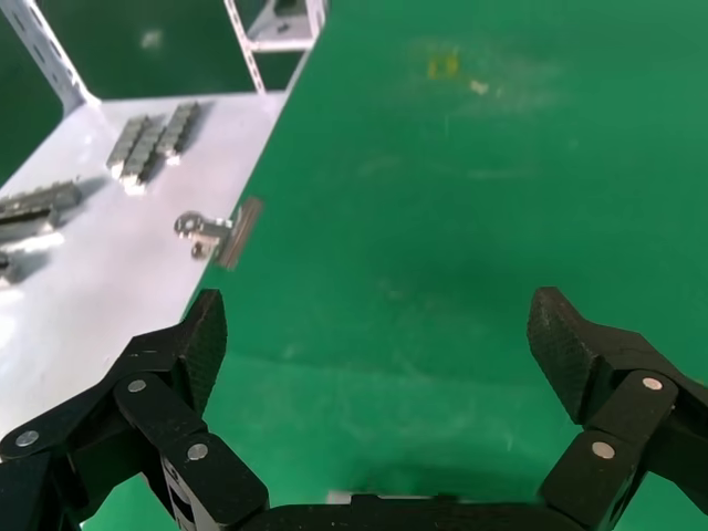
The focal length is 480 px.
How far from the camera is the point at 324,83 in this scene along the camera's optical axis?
521 millimetres

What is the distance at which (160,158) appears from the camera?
682 millimetres

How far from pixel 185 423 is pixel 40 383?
18.57 inches

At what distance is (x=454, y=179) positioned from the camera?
39.7 centimetres

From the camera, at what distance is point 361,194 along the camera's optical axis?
1.312 ft

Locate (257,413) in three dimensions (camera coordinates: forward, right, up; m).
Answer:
(0.287, -0.058, -0.089)

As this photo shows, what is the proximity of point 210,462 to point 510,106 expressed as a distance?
1.451 ft

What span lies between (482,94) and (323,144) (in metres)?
0.162

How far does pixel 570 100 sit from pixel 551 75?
43 millimetres

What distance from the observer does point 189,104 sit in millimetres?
741

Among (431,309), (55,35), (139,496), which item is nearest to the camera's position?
(139,496)

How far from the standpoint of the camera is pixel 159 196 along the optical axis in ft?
2.062

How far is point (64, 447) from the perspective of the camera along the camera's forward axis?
9.1 cm

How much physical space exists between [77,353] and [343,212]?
31.8 cm

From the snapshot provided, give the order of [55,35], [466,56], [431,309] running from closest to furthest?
[431,309]
[466,56]
[55,35]

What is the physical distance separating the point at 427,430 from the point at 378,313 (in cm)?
8.5

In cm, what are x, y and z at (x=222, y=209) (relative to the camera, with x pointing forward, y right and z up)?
(59.4, -16.3, 6.9)

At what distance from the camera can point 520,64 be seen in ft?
1.616

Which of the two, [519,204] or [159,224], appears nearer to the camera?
[519,204]

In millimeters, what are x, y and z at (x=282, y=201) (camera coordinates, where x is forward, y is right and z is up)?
(407, -61, 54)

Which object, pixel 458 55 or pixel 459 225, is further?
pixel 458 55

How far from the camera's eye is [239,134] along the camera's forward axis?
0.693 meters

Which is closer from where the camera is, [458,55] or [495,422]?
[495,422]
